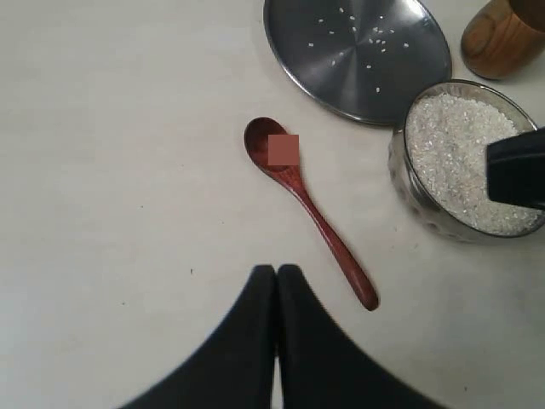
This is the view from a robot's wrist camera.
### Estimate the sideways and vertical offset of the flat steel plate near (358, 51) from the gripper's line of sight. Use mm. Format: JSON Count right and down as positive.
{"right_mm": 88, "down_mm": -49}

### Estimate the sideways and vertical offset of the cup from the gripper's line of sight. Use mm. Format: JSON Positive means right and down.
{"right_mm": 221, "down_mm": -65}

### For alignment with the spoon, would you move the gripper left or right? Format: JSON
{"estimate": "right"}

### Looking at the image, how far left or right of the fingertips is the bowl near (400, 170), in mm? Format: JSON Positive means right.
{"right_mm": 99}

### How far ahead, along the approach direction, is the bowl from the gripper fingers, in mm? Format: JSON
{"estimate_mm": 209}

### How far in front of the tool tip does the cup sit along the gripper's pointing direction, ignoring sideways offset, in mm? Format: JSON
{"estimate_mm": 330}

### how far ahead of the gripper tips is the spoon along its axis
Use mm. Format: JSON
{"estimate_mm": 212}

